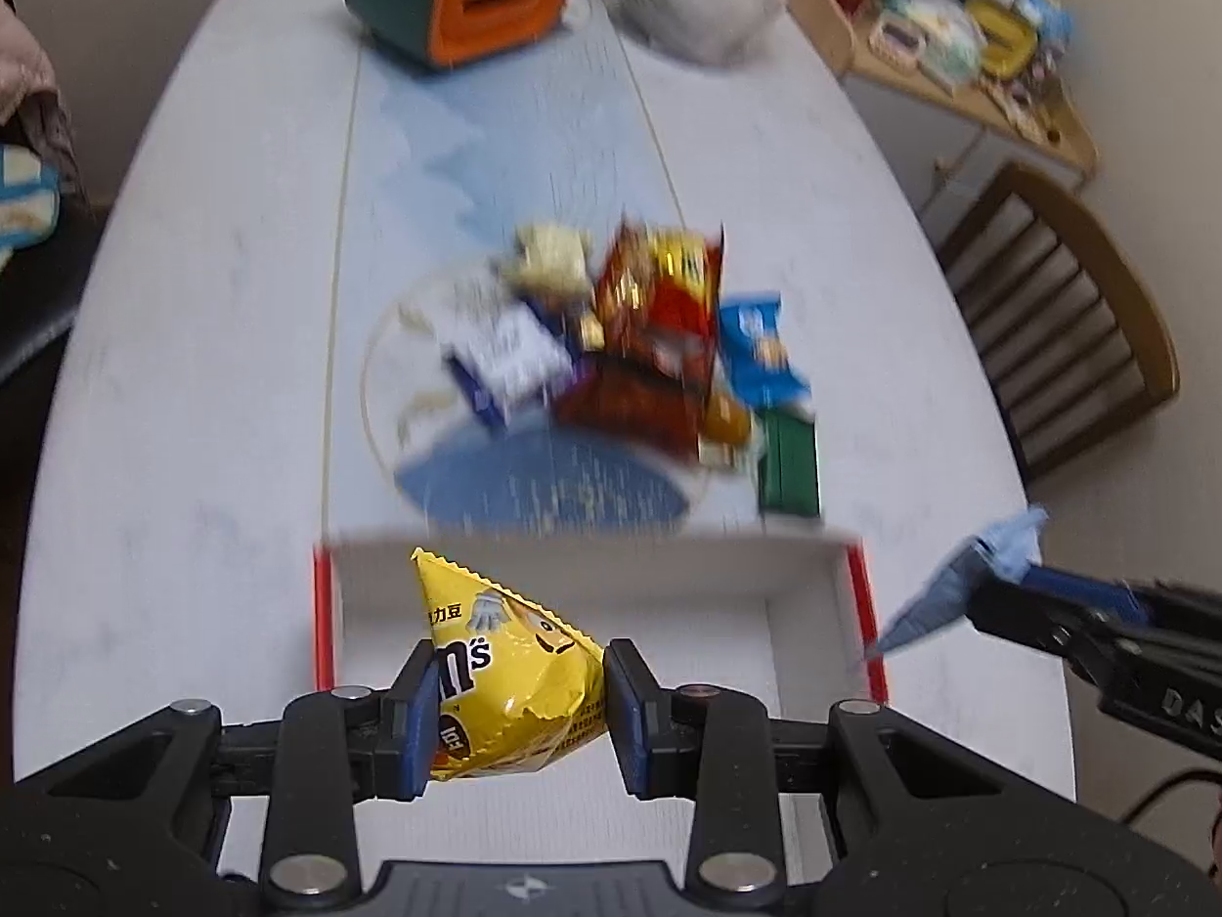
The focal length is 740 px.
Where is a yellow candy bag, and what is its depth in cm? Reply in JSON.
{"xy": [518, 676], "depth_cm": 13.0}
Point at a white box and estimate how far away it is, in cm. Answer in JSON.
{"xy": [767, 610], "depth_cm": 46.0}
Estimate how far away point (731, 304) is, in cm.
53.5
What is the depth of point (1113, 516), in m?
0.953
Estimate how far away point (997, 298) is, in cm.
103.9
